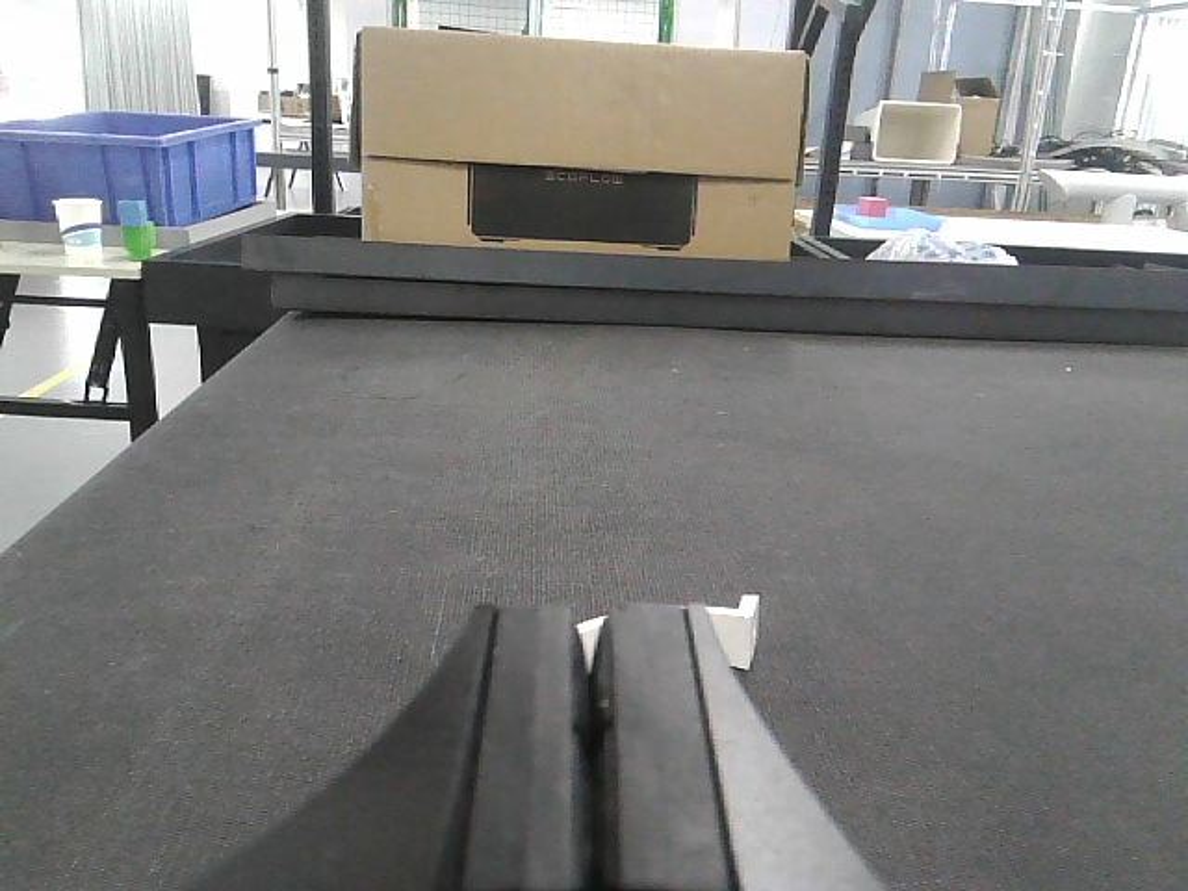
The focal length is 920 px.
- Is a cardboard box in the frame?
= yes
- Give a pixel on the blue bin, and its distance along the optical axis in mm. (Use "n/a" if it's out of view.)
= (130, 166), 1416 mm
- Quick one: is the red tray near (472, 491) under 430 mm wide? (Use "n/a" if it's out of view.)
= n/a
